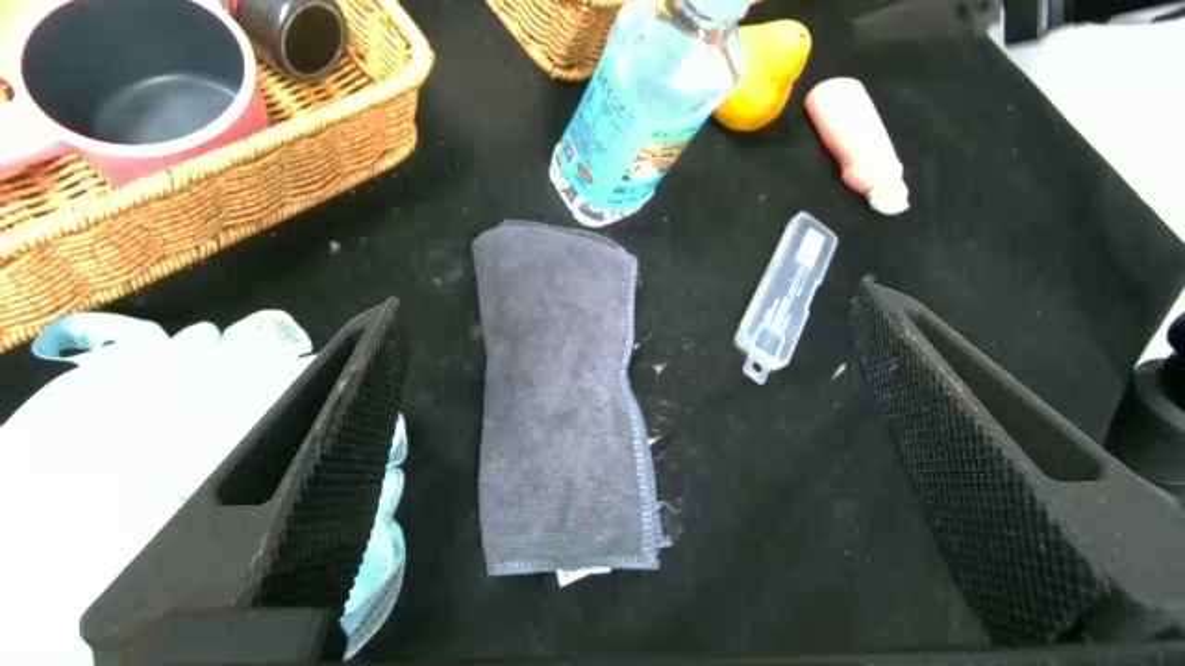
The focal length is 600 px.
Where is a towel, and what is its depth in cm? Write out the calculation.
Pixel: (556, 398)
Opposite edges: (558, 226), (574, 571)
Size in pixels = √((574 - 558)² + (571 - 226)²) = 345 px
Actual size ≈ 17.5 cm
Depth = focal length × actual size / size in pixels = 600 × 17.5 / 345 = 30.4 cm
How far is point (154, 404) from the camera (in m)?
0.19
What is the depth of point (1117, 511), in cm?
7.1
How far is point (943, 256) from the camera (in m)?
0.48
